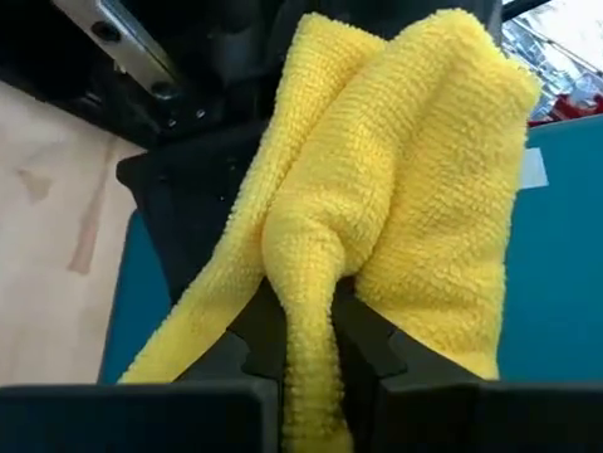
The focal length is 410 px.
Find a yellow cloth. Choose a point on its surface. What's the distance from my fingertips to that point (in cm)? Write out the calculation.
Where the fingertips would meet: at (303, 297), depth ≈ 10.9 cm
Yellow cloth: at (380, 186), depth ≈ 9.0 cm
Ahead = object depth - fingertip depth = 9.0 - 10.9 = -1.9 cm
Right of the fingertips ≈ 1.5 cm
Down from the fingertips ≈ -2.8 cm
Total distance = √(ahead² + right² + down²) = √((-1.9)² + 1.5² + (-2.8)²) = 3.7 cm
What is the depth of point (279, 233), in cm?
8.9
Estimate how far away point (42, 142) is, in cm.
35.1
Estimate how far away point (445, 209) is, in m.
0.090
